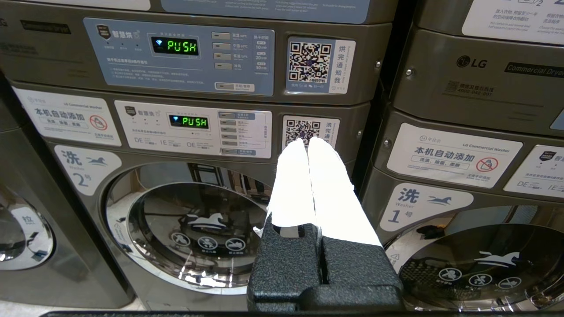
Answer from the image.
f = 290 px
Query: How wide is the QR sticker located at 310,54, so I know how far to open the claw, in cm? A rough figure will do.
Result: roughly 6 centimetres
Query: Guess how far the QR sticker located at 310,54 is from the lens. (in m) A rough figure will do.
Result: roughly 0.43 metres
